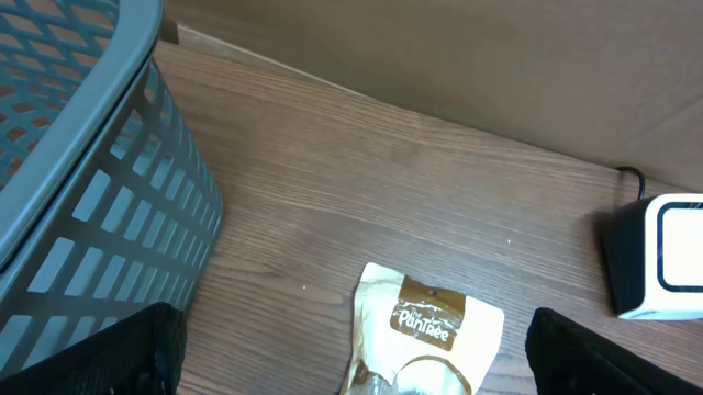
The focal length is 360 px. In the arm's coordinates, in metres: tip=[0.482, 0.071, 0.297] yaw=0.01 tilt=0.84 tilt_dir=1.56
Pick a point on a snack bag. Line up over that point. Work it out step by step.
Snack bag: at (428, 330)
Where the gripper would land: (341, 336)
Offset right in the picture: about 0.087 m
Offset up in the picture: about 0.006 m
Picture right, in the arm's axes = (cos(yaw), sin(yaw)) = (cos(0.01), sin(0.01)) = (1.000, 0.010)
Picture up, in the arm's axes = (-sin(yaw), cos(yaw)) = (-0.010, 1.000)
Move = offset right * picture right + offset up * picture up = 0.087 * (1.000, 0.010) + 0.006 * (-0.010, 1.000) = (0.087, 0.007) m
Target = tip + move = (0.482, 0.071) + (0.087, 0.007) = (0.569, 0.078) m
Distance to move = sqrt(0.087^2 + 0.007^2) = 0.087 m
Lined up before the move (within 0.02 m)? 0.087 >= 0.02, so no
